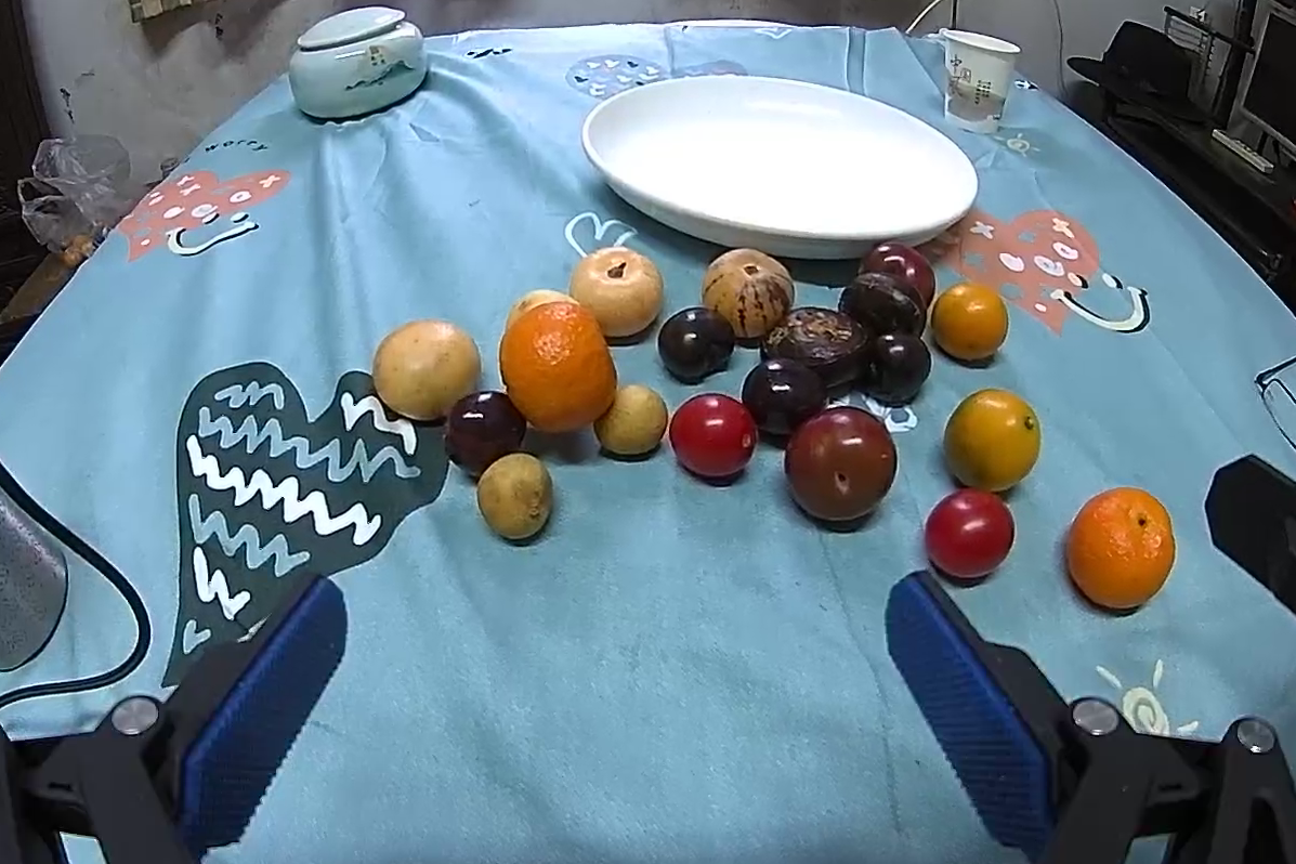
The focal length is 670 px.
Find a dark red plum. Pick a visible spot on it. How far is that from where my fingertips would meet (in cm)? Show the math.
Where the fingertips would meet: pixel (612, 558), depth: about 13.1 cm
Dark red plum: pixel (839, 463), depth: about 21.2 cm
Ahead = object depth - fingertip depth = 21.2 - 13.1 = 8.1 cm
Right of the fingertips: about 7.6 cm
Down from the fingertips: about -0.9 cm
Straight-line distance = sqrt(ahead^2 + right^2 + down^2) = sqrt(8.1^2 + 7.6^2 + (-0.9)^2) = 11.1 cm
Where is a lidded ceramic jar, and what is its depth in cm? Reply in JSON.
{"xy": [357, 63], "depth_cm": 51.8}
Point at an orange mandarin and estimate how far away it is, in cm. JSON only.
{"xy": [1118, 547], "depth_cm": 17.7}
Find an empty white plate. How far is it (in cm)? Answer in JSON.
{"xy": [777, 160], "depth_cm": 43.4}
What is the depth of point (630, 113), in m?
0.449
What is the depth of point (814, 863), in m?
0.139
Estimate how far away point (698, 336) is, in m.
0.277
